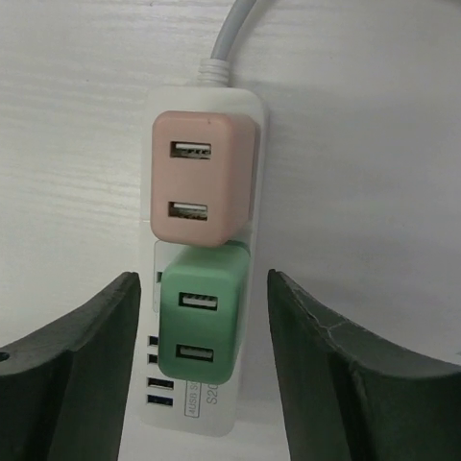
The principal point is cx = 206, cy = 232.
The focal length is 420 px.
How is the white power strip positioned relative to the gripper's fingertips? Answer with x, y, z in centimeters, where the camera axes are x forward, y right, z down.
(4.4, -0.2, 6.6)
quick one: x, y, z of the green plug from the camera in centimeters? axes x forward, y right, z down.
(13.0, -0.1, 1.5)
